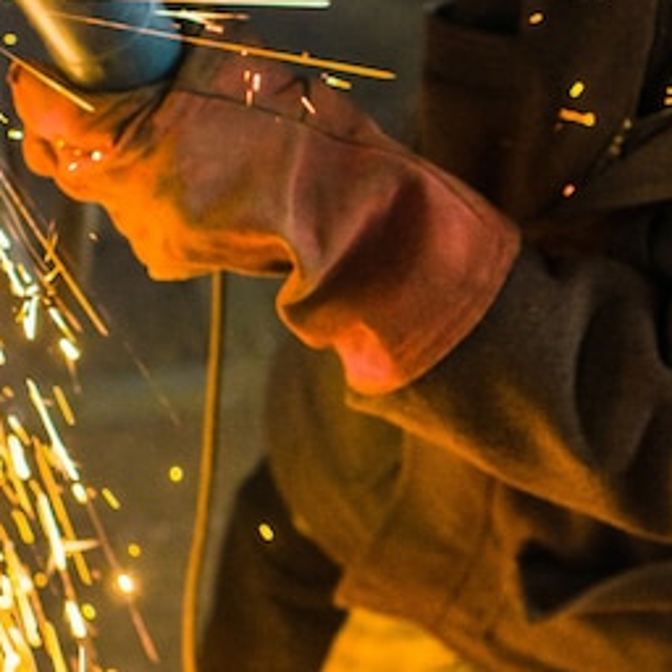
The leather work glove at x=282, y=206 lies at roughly 4.7 ft from the camera.
